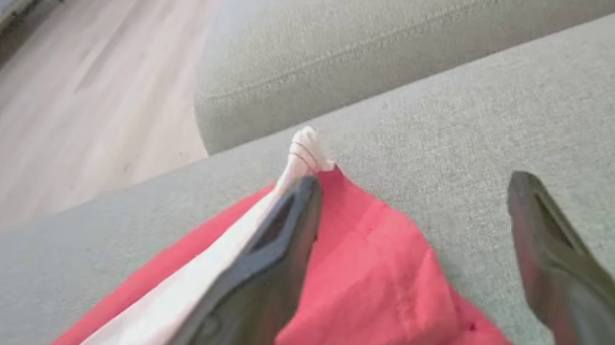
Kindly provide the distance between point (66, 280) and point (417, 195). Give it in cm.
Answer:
22.2 centimeters.
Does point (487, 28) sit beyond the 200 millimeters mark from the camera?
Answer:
Yes.
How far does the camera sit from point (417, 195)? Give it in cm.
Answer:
20.9 centimeters.
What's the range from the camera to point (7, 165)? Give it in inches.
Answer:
62.8 inches.
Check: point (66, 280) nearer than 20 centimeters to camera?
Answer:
No.
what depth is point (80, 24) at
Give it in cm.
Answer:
231.7 centimeters.
